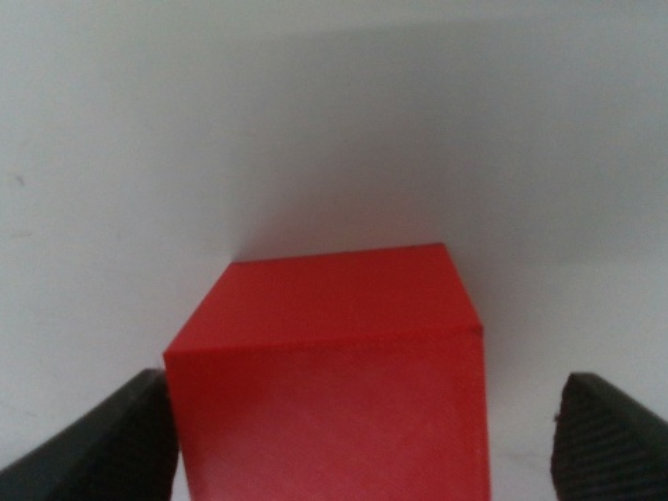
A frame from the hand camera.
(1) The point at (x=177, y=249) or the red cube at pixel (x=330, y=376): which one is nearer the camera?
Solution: The red cube at pixel (x=330, y=376) is closest.
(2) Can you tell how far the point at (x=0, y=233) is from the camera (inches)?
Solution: I'd estimate 5.7 in.
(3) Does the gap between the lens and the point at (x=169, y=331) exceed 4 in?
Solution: yes
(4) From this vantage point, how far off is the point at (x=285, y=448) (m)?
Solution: Around 0.105 m.
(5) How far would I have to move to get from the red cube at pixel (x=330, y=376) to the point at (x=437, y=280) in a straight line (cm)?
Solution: I'd say 3.2 cm.
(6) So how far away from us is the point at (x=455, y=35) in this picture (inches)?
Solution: Roughly 5.0 in.
